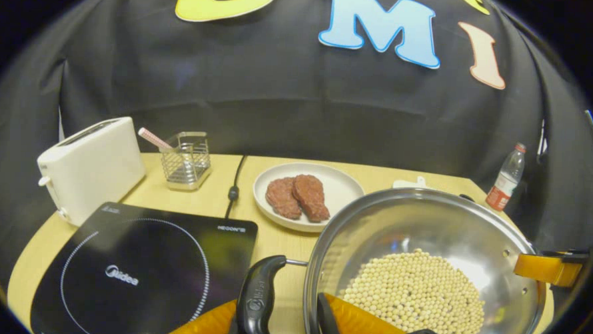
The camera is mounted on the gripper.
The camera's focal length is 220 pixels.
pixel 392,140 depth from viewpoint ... 60.7 centimeters
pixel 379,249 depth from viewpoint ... 21.0 centimeters
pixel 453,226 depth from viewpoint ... 21.3 centimeters
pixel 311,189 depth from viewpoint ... 41.9 centimeters
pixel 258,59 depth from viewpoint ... 49.2 centimeters
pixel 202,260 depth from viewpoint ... 19.4 centimeters
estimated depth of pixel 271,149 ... 62.4 centimeters
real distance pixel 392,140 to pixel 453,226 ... 44.1 centimeters
